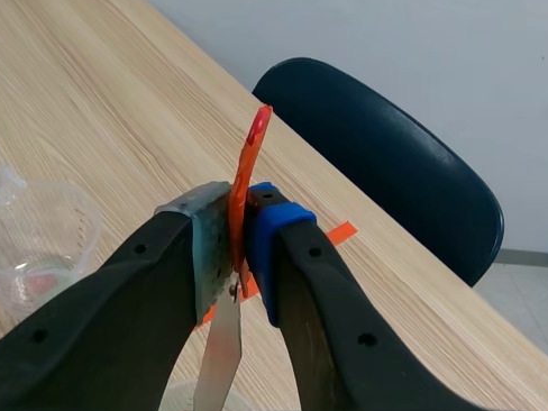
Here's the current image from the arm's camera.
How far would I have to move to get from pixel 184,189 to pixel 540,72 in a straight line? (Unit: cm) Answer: 98.2
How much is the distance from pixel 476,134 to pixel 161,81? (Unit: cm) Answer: 90.1
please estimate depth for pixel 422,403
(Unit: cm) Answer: 5.6
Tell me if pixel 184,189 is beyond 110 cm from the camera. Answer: no
